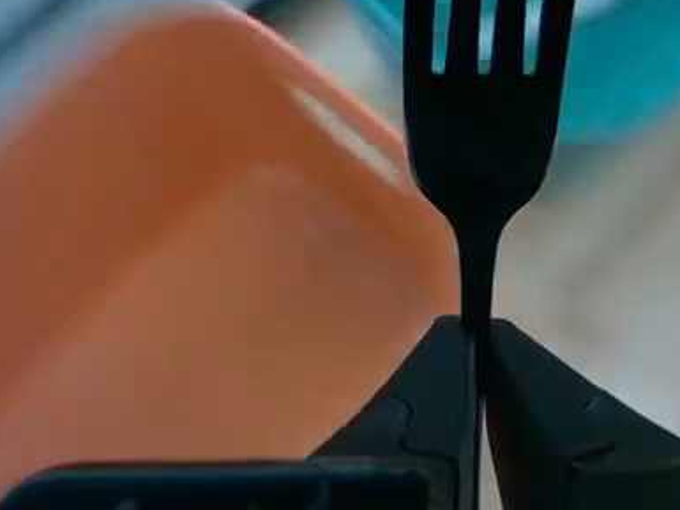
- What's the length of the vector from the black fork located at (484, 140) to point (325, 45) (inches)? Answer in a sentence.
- The segment joining the black fork located at (484, 140) and point (325, 45) has a length of 11.2 in.
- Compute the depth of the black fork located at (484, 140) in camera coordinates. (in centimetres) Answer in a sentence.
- From where the picture was taken, the black fork located at (484, 140) is about 8.8 cm away.
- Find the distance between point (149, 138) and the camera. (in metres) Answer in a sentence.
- Point (149, 138) has a depth from the camera of 0.268 m.
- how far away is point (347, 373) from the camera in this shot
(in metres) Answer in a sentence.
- From the lens, point (347, 373) is about 0.301 m away.
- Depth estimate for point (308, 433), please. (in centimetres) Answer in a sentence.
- Looking through the camera, point (308, 433) is about 29.9 cm away.
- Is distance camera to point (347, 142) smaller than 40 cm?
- Yes
